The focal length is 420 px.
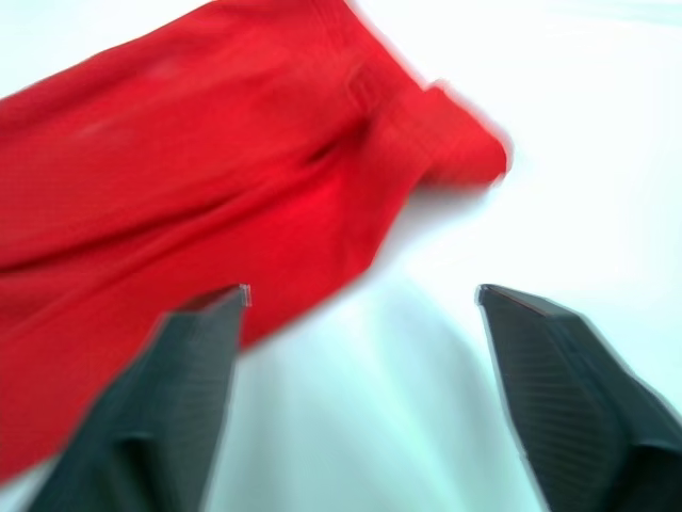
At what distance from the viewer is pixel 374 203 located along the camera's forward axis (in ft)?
0.466

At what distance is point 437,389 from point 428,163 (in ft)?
0.226

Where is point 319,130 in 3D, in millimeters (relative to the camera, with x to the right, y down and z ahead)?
(-9, -47, 163)

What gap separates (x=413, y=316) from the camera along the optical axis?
0.436 feet

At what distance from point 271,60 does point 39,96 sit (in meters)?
0.118

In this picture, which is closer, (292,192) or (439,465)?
(439,465)

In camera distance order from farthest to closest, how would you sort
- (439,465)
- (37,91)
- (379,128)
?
(37,91), (379,128), (439,465)

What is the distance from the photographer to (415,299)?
13.6cm

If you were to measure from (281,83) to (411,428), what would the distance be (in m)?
0.147

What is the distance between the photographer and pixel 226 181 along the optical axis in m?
0.163

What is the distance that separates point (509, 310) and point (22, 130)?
23.6 cm

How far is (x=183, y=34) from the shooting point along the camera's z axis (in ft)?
0.717

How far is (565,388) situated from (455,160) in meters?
0.087

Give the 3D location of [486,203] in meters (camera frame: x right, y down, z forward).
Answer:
(0.052, -0.017, 0.151)

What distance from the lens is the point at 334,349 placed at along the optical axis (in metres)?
0.130

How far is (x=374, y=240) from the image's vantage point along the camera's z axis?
13.6 centimetres

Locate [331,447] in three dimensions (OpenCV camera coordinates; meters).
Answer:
(-0.003, 0.054, 0.114)

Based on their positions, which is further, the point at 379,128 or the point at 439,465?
the point at 379,128

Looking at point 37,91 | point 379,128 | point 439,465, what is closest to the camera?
point 439,465

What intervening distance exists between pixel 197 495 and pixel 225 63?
18.9cm

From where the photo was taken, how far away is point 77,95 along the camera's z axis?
20.8 centimetres

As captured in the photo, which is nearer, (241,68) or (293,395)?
(293,395)

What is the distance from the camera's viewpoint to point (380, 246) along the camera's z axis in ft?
0.459
